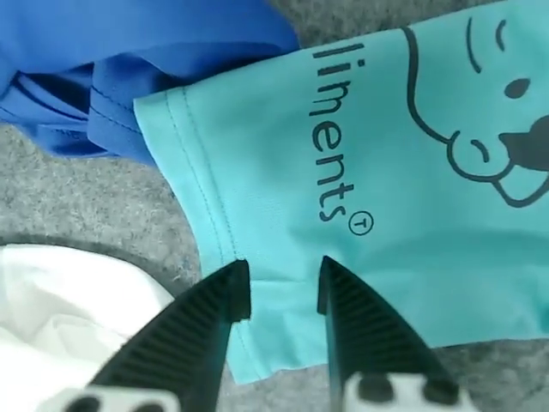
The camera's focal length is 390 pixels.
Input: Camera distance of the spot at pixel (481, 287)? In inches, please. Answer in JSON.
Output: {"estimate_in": 7.3}
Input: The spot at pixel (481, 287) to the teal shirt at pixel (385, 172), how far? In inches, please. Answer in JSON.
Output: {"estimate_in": 2.9}
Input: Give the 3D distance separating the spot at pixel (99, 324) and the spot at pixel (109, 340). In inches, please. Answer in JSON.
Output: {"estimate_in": 0.4}
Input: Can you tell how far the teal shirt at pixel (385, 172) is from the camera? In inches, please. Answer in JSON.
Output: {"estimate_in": 6.9}
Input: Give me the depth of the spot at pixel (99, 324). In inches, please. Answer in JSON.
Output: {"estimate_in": 7.6}
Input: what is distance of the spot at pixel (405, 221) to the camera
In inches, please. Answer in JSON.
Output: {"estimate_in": 7.1}
